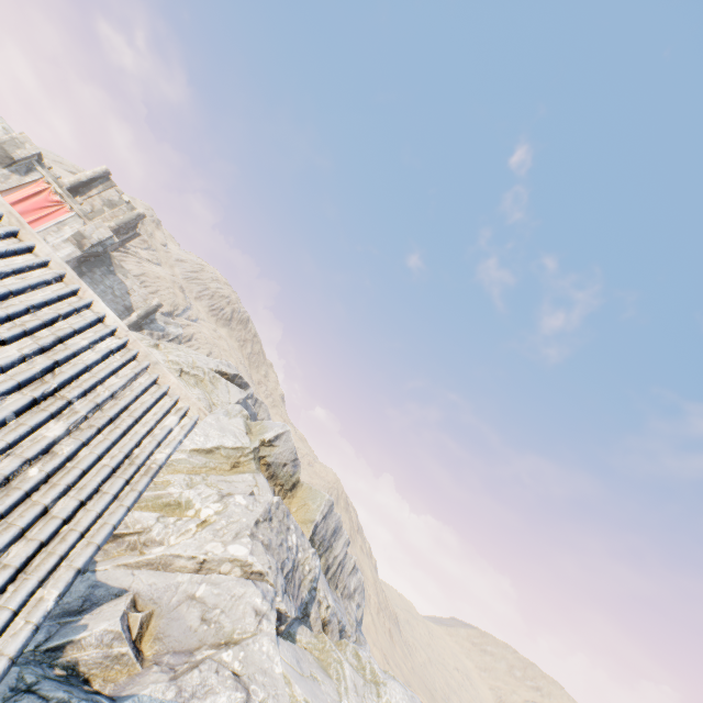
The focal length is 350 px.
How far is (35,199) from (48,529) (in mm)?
36200

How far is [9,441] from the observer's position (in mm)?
2881

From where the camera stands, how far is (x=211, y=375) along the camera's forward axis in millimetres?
34812

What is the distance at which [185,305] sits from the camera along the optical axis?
3007 inches

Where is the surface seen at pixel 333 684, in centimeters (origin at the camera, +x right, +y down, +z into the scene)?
(-71, 1313, 1384)

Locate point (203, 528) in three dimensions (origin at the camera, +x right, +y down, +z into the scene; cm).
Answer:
(-599, 719, 1424)

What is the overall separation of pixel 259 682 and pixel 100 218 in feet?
132

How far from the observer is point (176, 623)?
10477 mm

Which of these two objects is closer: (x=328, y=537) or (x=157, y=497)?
(x=157, y=497)

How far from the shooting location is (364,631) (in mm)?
50125

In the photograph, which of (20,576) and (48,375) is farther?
(48,375)

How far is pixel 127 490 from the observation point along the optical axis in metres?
3.54

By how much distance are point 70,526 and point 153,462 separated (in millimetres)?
959

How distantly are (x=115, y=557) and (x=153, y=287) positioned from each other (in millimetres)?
66177

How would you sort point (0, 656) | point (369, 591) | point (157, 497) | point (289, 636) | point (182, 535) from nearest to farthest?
1. point (0, 656)
2. point (182, 535)
3. point (157, 497)
4. point (289, 636)
5. point (369, 591)

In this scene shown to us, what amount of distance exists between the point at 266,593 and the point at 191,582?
2.53 meters

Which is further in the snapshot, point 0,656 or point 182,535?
point 182,535

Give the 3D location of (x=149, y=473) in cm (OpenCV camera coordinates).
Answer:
(-216, 132, 378)

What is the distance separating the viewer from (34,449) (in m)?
3.00

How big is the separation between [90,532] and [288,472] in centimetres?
2536

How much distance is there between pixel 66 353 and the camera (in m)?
3.58

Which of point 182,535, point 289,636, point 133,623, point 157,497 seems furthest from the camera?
point 289,636

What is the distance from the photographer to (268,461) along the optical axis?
84.7ft
